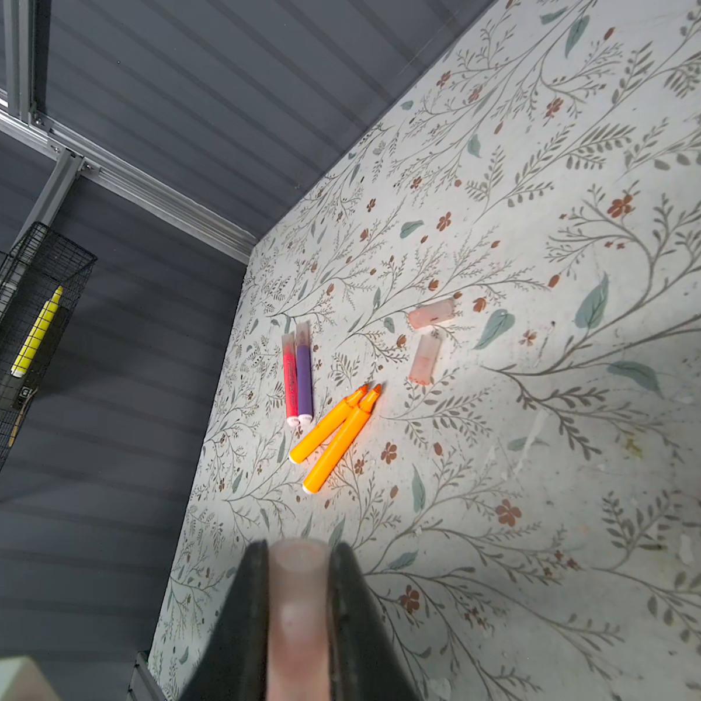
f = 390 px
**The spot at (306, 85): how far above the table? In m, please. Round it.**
Its height is 0.09 meters.

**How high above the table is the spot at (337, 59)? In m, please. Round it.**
It's 0.08 meters up.

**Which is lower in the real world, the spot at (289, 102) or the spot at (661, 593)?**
It's the spot at (661, 593).

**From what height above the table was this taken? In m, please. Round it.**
It's 0.23 meters up.

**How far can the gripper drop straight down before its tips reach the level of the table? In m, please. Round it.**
The drop is 0.17 meters.

